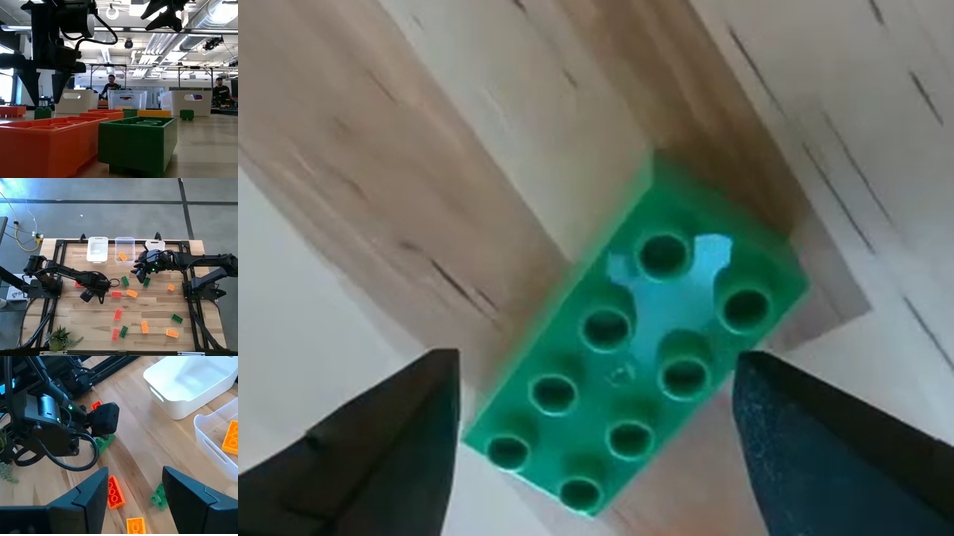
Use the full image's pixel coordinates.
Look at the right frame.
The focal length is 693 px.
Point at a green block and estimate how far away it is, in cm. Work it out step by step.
Pixel: (638, 365)
Edges: (560, 294), (707, 397)
Apparent size = √((707 - 560)² + (397 - 294)²) = 179 px
Physical size ≈ 3.0 cm
Distance = focal length × physical size / apparent size = 693 × 3.0 / 179 = 11.6 cm
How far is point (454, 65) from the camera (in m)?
0.125
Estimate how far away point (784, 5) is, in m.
0.114
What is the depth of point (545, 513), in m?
0.166
